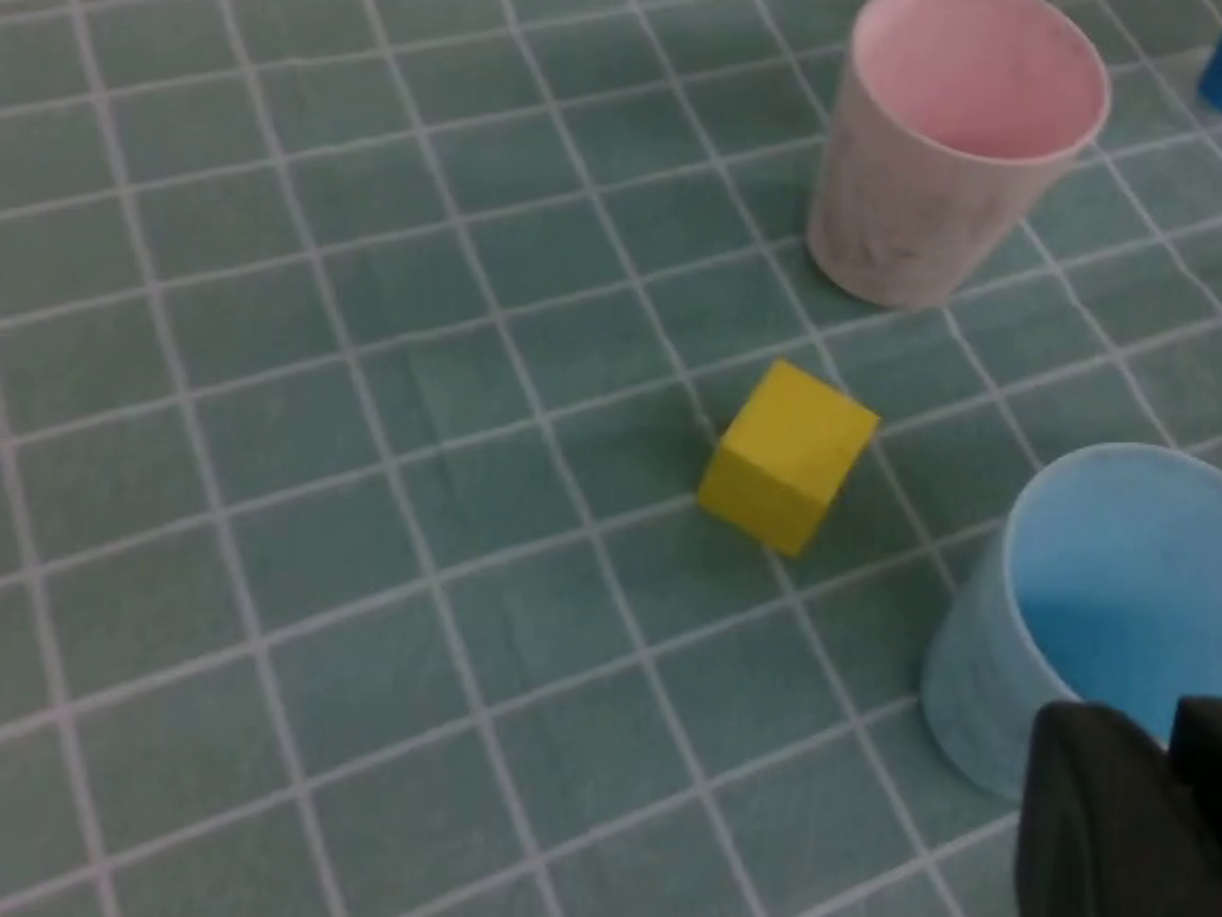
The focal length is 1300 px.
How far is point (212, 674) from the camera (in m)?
0.34
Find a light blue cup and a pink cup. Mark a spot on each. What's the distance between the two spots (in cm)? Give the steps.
Light blue cup: at (1139, 582), depth ≈ 33.9 cm
Pink cup: at (973, 95), depth ≈ 41.6 cm
Offset in the image plane ≈ 15.0 cm
Depth offset = 41.6 - 33.9 = 7.7 cm
Distance = √(offset in the image plane² + depth offset²) = √(15.0² + 7.7²) = 16.9 cm
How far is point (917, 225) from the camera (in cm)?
39.6
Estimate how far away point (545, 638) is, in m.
0.36
